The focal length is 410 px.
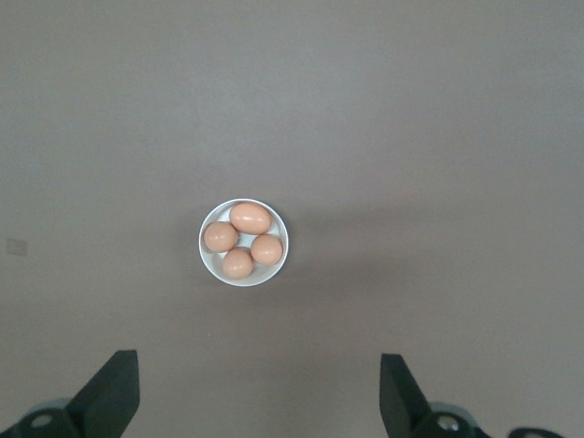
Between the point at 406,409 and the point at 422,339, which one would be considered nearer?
the point at 406,409

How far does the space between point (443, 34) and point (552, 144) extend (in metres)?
0.223

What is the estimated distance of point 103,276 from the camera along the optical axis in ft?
1.958

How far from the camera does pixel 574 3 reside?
55.5 cm

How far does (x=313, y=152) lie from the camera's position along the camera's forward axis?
1.894ft

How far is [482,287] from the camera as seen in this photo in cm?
61.4

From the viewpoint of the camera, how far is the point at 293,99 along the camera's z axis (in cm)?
56.5

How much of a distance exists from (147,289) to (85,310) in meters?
0.098

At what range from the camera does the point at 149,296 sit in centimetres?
60.3

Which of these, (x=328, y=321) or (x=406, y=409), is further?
(x=328, y=321)

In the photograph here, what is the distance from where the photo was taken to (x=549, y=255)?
60.9 cm

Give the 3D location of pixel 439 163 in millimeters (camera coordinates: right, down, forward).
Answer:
(210, -80, 584)

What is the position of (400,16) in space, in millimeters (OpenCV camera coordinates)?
(147, -275, 552)

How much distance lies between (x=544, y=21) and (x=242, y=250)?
52.1 centimetres

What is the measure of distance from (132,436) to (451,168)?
24.78 inches

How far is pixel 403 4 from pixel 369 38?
64 millimetres

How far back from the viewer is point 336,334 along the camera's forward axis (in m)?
0.620

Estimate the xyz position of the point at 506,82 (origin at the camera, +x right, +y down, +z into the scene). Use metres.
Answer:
(0.300, -0.191, 0.569)

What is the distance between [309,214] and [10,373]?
1.672 ft

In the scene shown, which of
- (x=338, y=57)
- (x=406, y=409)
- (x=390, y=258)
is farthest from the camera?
(x=390, y=258)

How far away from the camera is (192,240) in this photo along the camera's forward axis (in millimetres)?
593

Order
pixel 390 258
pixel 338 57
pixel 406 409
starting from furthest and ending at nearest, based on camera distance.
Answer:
pixel 390 258
pixel 338 57
pixel 406 409

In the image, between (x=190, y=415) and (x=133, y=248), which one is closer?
(x=133, y=248)
